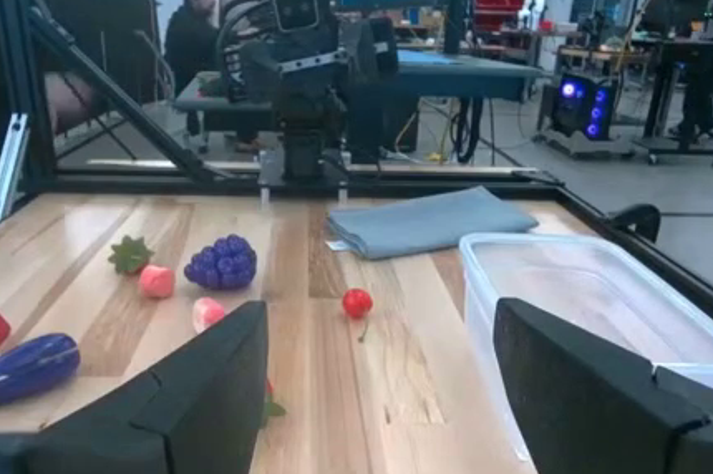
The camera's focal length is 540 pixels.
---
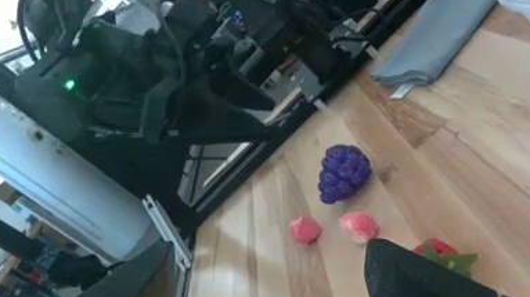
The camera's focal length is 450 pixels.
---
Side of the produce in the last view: right.
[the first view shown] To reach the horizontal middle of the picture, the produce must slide right.
